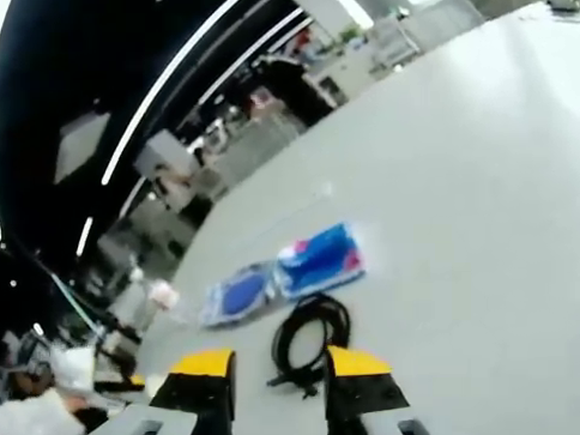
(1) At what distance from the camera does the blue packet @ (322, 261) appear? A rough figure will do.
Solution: roughly 34 cm
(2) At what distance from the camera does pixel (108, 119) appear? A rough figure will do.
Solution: roughly 274 cm
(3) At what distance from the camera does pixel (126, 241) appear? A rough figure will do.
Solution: roughly 424 cm
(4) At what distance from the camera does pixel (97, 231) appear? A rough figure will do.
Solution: roughly 404 cm
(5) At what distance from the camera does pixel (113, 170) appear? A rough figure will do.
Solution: roughly 400 cm
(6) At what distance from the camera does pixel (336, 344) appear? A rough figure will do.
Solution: roughly 23 cm
